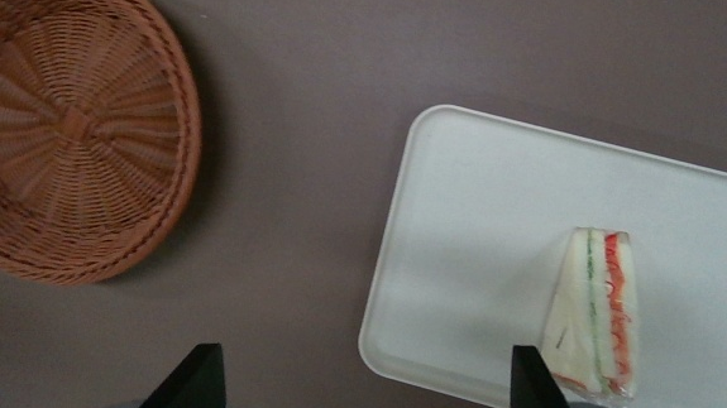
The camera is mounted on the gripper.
Q1. how far left-right is the tray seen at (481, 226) relative to the hand
Options: left by 0.082 metres | right by 0.082 metres
A1. right by 0.082 metres

Q2. Robot, how far are your fingertips from the sandwich?
Options: 0.038 metres | 0.343 metres | 0.165 metres | 0.080 metres
A2. 0.343 metres

Q3. How far does the basket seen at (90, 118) sit to either side of the jaws?
Options: left by 0.295 metres | right by 0.295 metres
A3. left by 0.295 metres

Q4. At what distance from the camera does the tray appear?
Options: 0.459 metres | 0.325 metres | 0.230 metres
A4. 0.459 metres

Q5. How far vertically does the basket sit from the gripper's forward line, in the gripper's own frame?
Options: up by 0.073 metres | down by 0.073 metres
A5. up by 0.073 metres

Q6. Along the direction of approach, how far does the basket lie ahead of the tips?
Options: 0.329 metres | 0.086 metres | 0.168 metres | 0.645 metres
A6. 0.329 metres

